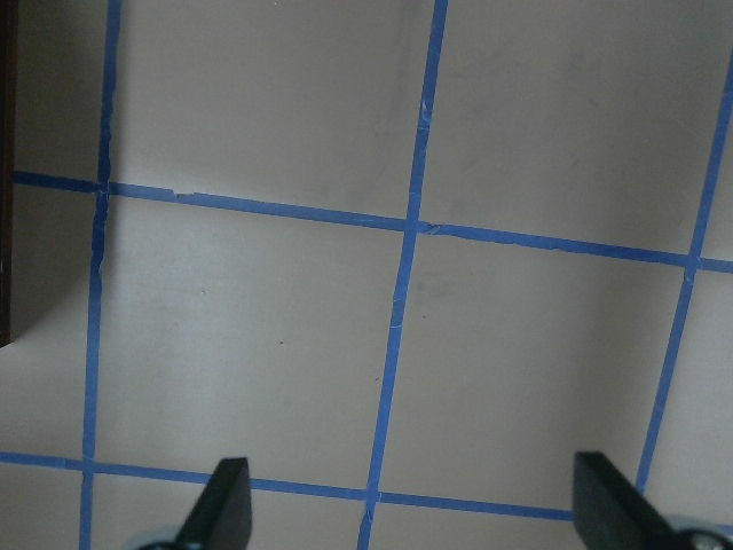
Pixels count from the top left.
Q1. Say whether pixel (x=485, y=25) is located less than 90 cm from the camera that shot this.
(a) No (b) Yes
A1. (b)

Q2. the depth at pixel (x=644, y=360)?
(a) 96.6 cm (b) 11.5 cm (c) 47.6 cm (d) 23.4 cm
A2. (c)

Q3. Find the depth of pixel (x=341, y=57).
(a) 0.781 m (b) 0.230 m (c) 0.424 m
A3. (c)

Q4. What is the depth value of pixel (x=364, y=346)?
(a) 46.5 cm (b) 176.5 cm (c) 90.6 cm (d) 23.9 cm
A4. (a)

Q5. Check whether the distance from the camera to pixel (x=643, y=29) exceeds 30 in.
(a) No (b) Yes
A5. (a)

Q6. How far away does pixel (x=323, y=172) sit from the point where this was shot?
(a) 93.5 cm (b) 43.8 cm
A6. (b)

